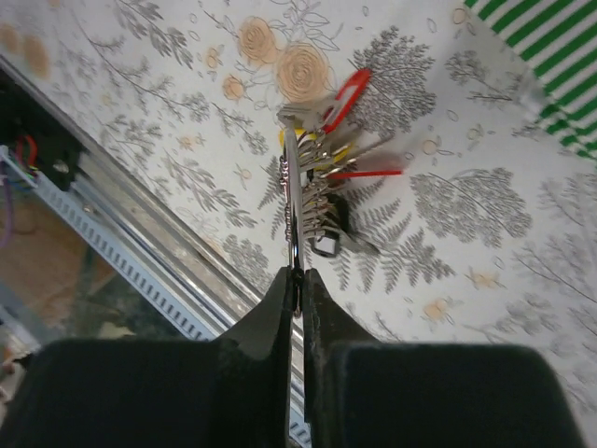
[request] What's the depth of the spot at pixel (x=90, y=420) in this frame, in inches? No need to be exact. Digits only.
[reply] 1
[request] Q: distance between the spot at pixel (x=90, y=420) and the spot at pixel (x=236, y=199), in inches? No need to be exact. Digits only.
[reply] 11
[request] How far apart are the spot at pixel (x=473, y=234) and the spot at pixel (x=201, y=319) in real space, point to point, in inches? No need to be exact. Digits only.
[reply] 11
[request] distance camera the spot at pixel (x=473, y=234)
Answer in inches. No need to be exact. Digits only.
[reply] 9
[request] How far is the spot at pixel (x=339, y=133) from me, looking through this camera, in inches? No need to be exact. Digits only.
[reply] 10
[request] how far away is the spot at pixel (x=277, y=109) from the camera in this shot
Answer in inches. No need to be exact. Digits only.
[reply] 10
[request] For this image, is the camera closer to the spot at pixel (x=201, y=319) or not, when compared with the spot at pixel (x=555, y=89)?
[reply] no
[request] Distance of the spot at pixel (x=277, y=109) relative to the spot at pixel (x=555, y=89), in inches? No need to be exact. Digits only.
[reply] 7
